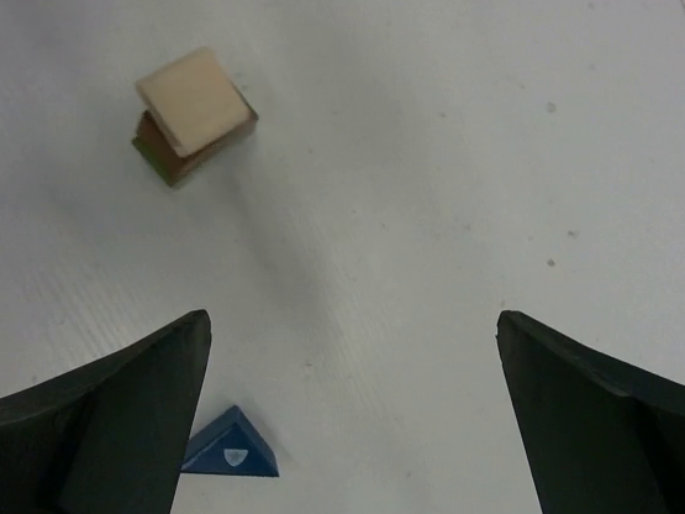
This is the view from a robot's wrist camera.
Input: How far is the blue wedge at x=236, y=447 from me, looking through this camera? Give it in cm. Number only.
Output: 26.2
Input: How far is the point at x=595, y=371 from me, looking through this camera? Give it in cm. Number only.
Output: 9.1
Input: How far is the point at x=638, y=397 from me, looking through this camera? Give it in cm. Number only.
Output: 7.7
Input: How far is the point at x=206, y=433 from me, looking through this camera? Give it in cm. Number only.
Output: 27.6
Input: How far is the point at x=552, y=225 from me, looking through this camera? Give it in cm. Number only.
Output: 33.3
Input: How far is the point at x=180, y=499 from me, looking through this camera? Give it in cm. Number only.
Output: 28.5
